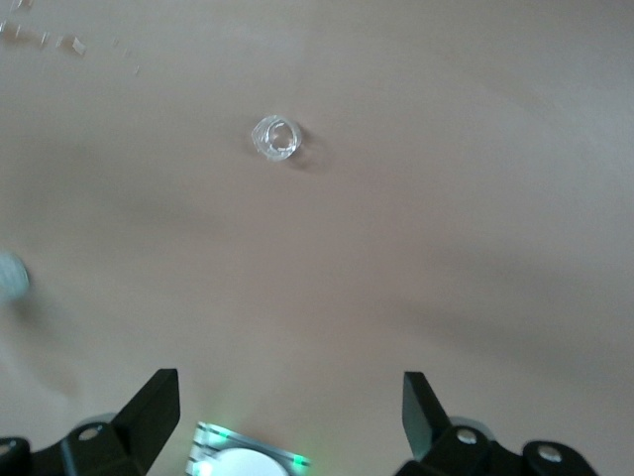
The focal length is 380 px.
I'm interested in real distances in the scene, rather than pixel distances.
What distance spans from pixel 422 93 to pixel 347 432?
50.6 centimetres

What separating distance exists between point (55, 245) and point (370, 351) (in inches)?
19.80

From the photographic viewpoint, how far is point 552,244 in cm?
47.2

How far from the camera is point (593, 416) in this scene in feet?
1.738

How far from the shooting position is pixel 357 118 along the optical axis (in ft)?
1.518

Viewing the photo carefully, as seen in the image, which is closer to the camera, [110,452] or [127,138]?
[110,452]

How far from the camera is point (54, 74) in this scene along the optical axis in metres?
0.503

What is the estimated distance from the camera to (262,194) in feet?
1.671

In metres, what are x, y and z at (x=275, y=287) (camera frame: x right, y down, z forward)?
(-0.062, 0.067, 0.547)

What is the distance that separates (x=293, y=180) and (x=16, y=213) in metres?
0.435

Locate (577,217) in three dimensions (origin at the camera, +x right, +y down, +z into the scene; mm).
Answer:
(310, -27, 458)

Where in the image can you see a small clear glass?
(276, 139)

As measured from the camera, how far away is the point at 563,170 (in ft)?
1.459

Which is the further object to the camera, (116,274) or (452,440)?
(116,274)

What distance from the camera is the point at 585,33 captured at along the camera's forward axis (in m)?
0.403

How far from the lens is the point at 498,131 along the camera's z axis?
1.455 feet

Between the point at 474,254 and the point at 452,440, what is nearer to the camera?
the point at 452,440

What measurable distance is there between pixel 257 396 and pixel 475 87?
1.753 ft
